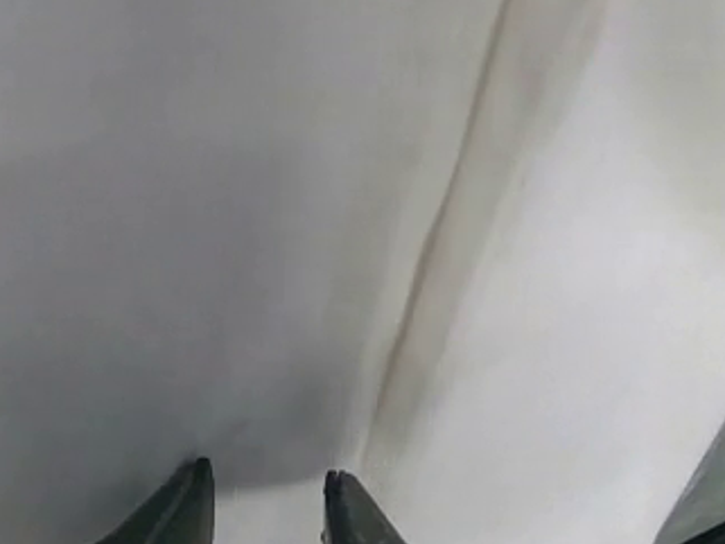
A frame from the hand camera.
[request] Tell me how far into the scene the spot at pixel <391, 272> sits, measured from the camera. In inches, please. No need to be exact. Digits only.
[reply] 6
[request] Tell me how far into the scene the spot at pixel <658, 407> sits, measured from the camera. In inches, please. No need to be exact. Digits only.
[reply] 8
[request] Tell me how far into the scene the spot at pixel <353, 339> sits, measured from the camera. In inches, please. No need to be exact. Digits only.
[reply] 6
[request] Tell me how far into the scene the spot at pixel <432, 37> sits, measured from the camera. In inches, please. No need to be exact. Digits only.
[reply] 5
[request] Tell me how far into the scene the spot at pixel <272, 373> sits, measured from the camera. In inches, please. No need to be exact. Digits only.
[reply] 6
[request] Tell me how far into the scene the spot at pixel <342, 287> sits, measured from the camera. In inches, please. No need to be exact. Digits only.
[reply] 6
